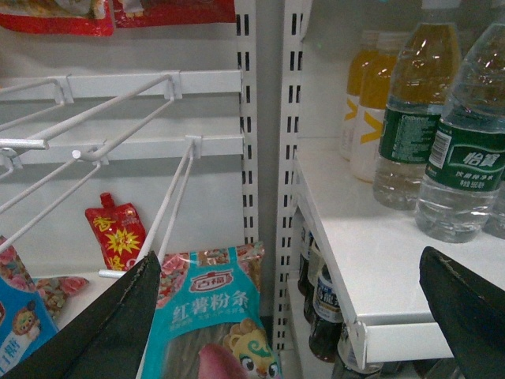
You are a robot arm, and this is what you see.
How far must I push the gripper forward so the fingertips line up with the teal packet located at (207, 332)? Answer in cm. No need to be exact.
22 cm.

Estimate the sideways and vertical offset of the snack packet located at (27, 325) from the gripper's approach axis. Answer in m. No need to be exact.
Left 0.27 m and down 0.23 m.

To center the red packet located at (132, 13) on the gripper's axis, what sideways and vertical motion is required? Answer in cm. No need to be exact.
Left 16 cm and up 7 cm.

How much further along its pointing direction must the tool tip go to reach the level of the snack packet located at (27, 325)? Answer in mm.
158 mm.

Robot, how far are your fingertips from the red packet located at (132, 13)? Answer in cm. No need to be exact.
41 cm.

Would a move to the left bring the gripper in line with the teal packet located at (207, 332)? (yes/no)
Yes.

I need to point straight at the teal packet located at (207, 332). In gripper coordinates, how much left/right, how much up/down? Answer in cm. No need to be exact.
Left 8 cm and down 33 cm.

